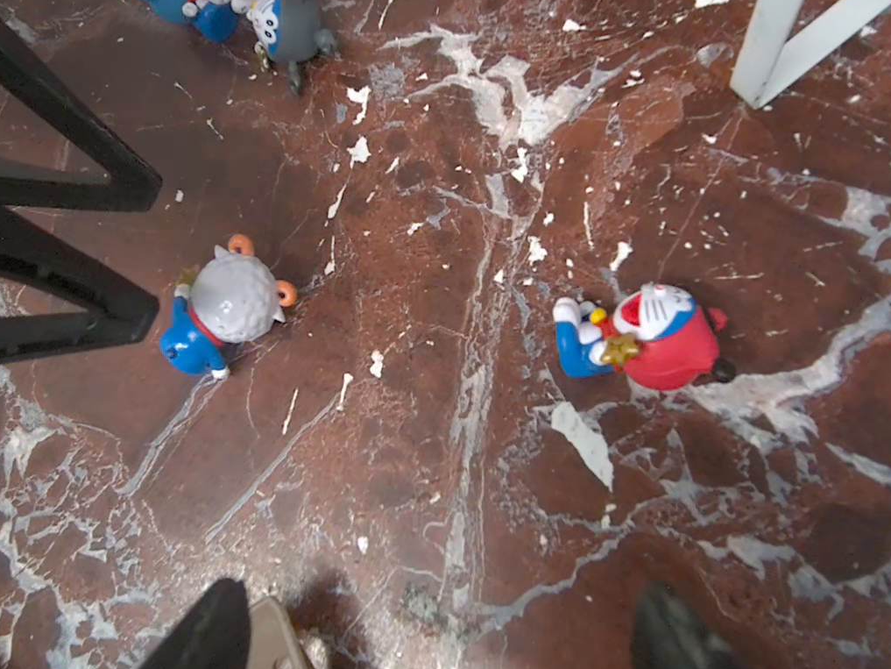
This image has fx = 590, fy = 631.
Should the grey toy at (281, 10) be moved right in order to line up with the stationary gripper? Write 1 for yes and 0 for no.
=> 1
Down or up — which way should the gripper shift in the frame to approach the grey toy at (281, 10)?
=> Up.
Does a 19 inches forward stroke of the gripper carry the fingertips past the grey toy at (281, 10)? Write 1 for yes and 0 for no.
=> 1
